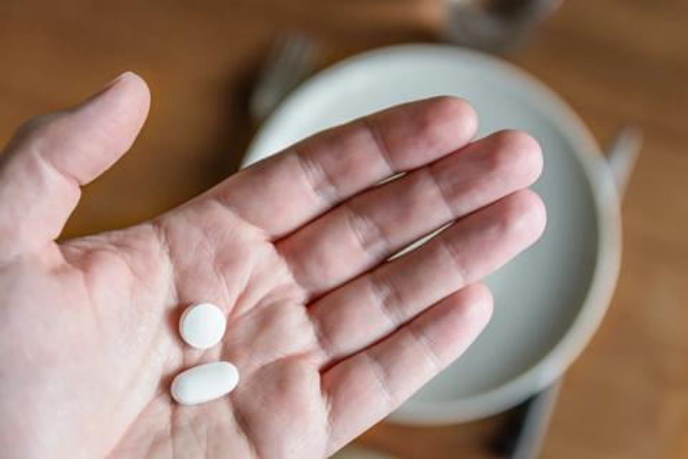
**Tell me how wide the white plate is. I need it in cm.**
Something like 21.5 centimeters.

**Please tell me the depth of the white plate as seen from the camera. I need it in cm.**
Its depth is about 80.3 centimeters.

